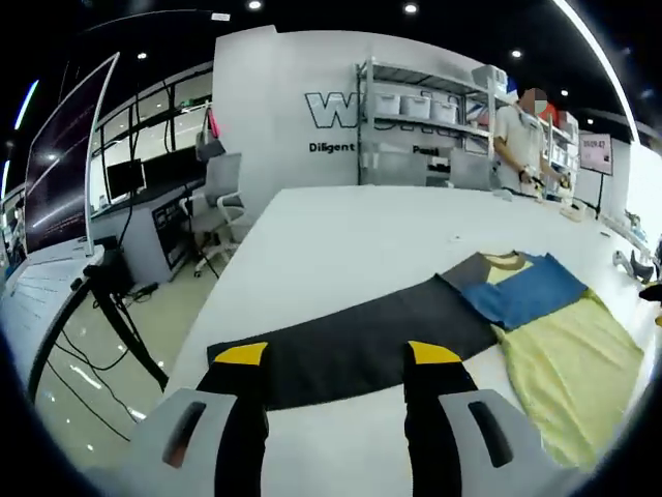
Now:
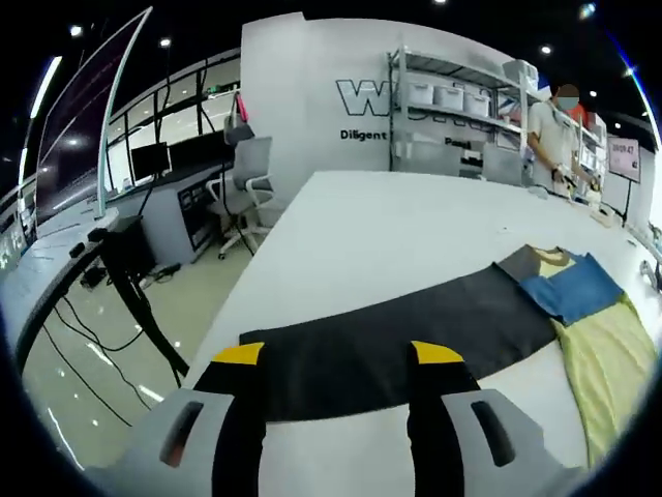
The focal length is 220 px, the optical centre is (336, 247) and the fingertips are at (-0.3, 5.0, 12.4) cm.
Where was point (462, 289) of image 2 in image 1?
[400, 302]
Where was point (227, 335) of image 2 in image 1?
[199, 346]
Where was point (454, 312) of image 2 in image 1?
[391, 322]
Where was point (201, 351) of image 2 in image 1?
[178, 362]
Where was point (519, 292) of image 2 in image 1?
[460, 301]
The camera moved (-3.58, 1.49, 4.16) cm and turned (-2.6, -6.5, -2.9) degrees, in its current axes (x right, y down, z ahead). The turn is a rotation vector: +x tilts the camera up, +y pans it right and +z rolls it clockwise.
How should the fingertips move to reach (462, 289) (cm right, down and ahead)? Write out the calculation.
Match in image 1: (400, 302)
Lens distortion: too large to triangulate
Depth by eye ≈ 22.0 cm
Right of the camera ≈ 14.6 cm
Down from the camera ≈ 4.8 cm
Offset = (right, down, depth) − fingertips = (14.6, 4.8, 22.0) − (-0.3, 5.0, 12.4) = (14.9, -0.2, 9.6) cm
If I closed now, would that point be between the fingertips? no
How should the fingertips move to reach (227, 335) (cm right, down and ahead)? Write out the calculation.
Match in image 1: (199, 346)
Lens distortion: too large to triangulate
Depth by eye ≈ 17.6 cm
Right of the camera ≈ -10.3 cm
Down from the camera ≈ 8.3 cm
Offset = (right, down, depth) − fingertips = (-10.3, 8.3, 17.6) − (-0.3, 5.0, 12.4) = (-10.0, 3.3, 5.2) cm
If I closed now, would that point be between the fingertips? no
